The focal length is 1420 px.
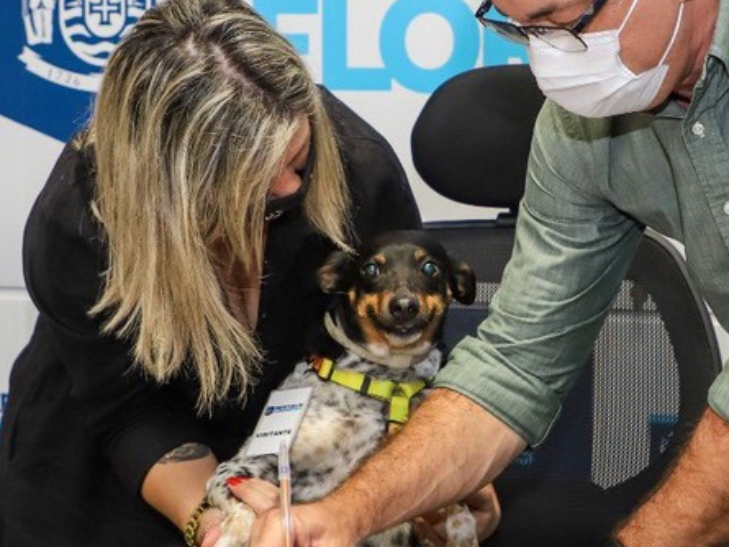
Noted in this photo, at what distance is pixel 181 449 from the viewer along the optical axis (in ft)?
7.70

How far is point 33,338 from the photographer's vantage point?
8.39ft

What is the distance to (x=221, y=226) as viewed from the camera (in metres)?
2.22

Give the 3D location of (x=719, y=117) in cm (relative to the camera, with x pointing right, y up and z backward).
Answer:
(42, 19, -165)

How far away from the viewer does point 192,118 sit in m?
2.14

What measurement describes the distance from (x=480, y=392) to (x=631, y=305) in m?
0.47

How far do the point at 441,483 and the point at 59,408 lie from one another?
951 millimetres

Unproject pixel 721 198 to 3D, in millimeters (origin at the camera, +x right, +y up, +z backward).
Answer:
(433, 91, -1686)

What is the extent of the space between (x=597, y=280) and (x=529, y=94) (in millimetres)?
371

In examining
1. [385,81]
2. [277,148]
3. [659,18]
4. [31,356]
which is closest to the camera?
[659,18]

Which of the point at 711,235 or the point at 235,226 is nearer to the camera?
the point at 711,235

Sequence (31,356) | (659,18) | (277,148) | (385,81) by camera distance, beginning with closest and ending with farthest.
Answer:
(659,18), (277,148), (31,356), (385,81)

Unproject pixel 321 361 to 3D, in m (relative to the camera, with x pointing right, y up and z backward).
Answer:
(-0.07, -0.15, -2.42)

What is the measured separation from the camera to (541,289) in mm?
1869

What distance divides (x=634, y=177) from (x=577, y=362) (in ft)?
0.89

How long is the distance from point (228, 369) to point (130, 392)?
0.19 meters

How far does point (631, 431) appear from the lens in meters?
2.18

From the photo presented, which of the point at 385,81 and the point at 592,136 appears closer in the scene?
the point at 592,136

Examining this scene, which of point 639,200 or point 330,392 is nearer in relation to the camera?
point 639,200

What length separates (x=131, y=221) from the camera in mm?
2214

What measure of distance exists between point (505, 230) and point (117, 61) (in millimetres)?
670

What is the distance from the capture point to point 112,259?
2.26m

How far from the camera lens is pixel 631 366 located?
2179 millimetres
